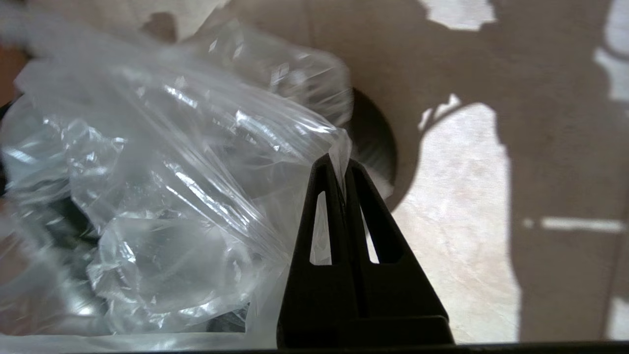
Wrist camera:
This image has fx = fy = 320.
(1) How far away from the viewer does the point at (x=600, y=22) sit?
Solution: 24.5cm.
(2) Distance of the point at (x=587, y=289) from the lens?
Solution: 33.1cm.
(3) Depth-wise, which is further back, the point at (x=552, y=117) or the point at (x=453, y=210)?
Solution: The point at (x=453, y=210).
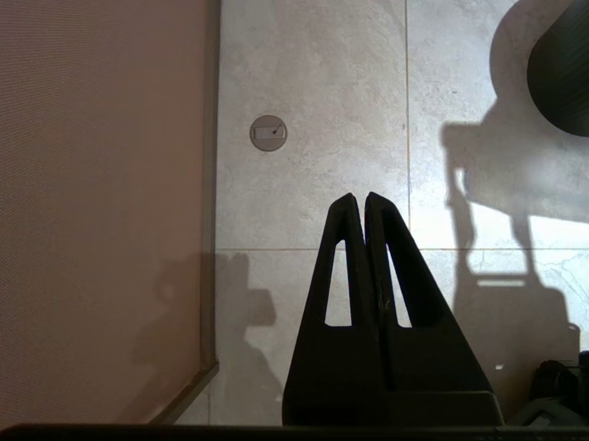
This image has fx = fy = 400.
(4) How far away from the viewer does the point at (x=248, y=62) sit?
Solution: 64.7cm.
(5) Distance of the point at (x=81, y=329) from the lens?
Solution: 33.4cm.
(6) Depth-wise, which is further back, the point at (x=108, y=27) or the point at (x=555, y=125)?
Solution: The point at (x=555, y=125).
